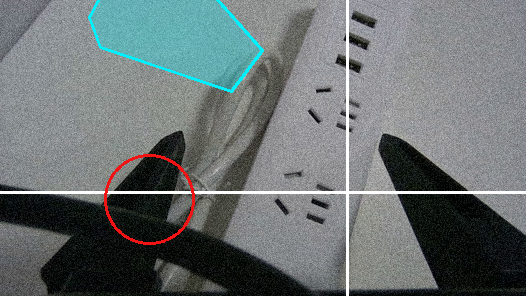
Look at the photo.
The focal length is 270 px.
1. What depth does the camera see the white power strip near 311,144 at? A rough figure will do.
Depth: 11 cm.
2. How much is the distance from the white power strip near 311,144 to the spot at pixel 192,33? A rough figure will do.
The distance is about 10 cm.
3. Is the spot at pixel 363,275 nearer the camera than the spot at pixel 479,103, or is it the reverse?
The spot at pixel 363,275 is nearer the lens.
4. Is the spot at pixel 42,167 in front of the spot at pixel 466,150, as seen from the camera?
Yes.
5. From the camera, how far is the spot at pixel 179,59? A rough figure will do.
Roughly 15 cm from the viewpoint.
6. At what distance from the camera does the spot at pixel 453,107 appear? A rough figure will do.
It's 16 cm away.
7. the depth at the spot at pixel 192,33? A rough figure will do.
The spot at pixel 192,33 sits about 15 cm away.
